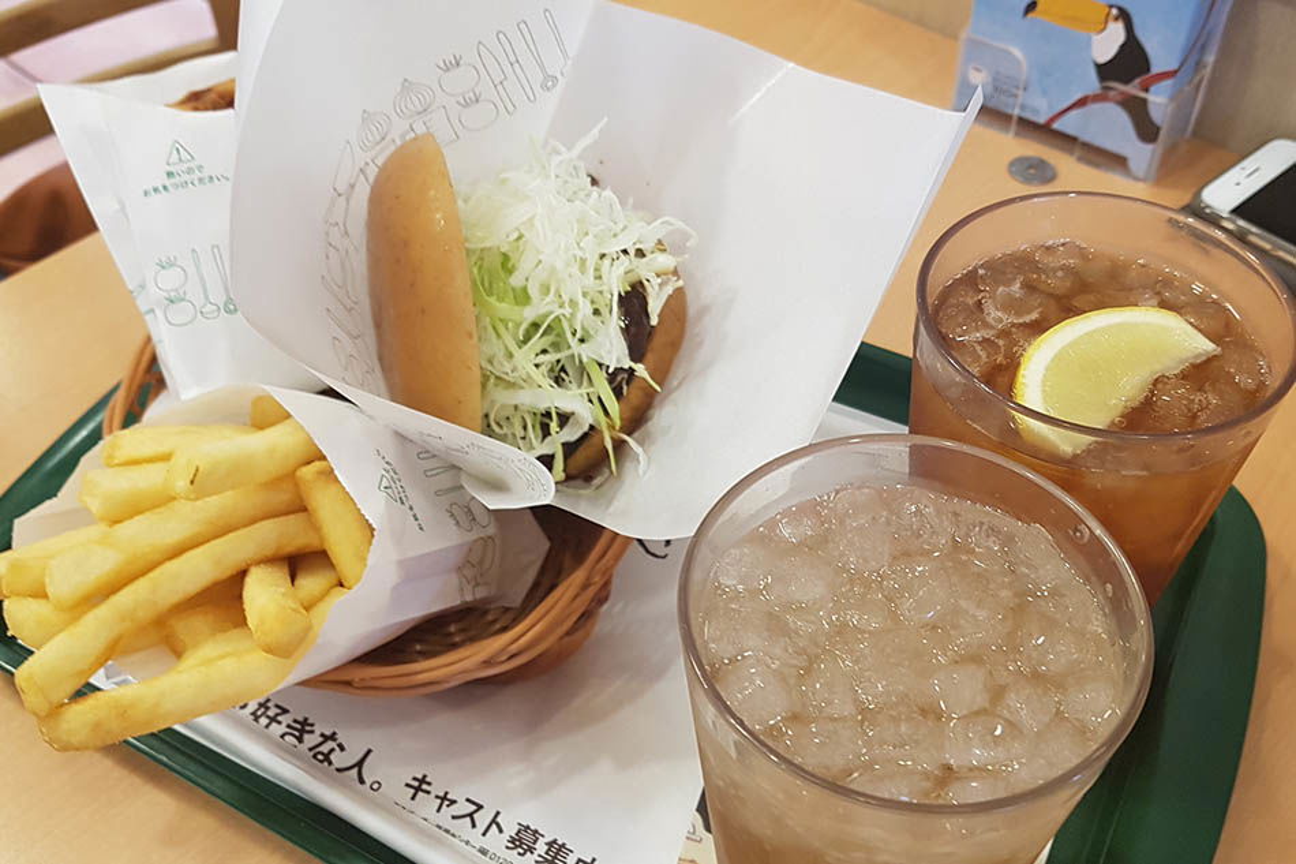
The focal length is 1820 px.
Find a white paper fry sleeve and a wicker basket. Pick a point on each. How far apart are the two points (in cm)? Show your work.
White paper fry sleeve: at (399, 509), depth ≈ 47.4 cm
Wicker basket: at (472, 627), depth ≈ 50.7 cm
Gap across the image ≈ 3.8 cm
Depth gap = 50.7 - 47.4 = 3.3 cm
Distance = sqrt(gap across the image^2 + depth gap^2) = sqrt(3.8^2 + 3.3^2) = 5.0 cm
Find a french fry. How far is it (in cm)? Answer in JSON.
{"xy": [153, 602], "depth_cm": 46.0}
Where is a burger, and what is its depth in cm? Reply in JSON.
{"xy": [523, 302], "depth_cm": 53.3}
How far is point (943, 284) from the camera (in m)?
0.485
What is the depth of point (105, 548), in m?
0.463
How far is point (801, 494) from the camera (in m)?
0.433
